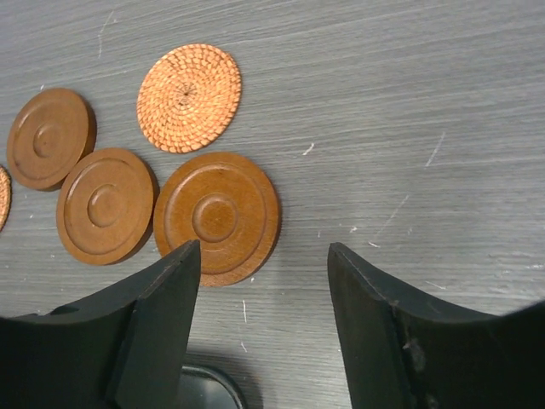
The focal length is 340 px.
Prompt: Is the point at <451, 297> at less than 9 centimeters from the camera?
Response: No.

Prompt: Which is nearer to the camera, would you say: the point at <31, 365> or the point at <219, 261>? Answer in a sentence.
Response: Between the point at <219, 261> and the point at <31, 365>, the nearer to the camera turns out to be the point at <31, 365>.

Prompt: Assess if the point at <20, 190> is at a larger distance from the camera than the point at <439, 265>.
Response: Yes.

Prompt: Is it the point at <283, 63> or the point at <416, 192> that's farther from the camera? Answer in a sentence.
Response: Of the point at <283, 63> and the point at <416, 192>, the camera is farther from the point at <283, 63>.

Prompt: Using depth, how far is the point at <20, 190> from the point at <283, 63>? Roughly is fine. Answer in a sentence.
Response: The vector from the point at <20, 190> to the point at <283, 63> has a length of 30 centimeters.

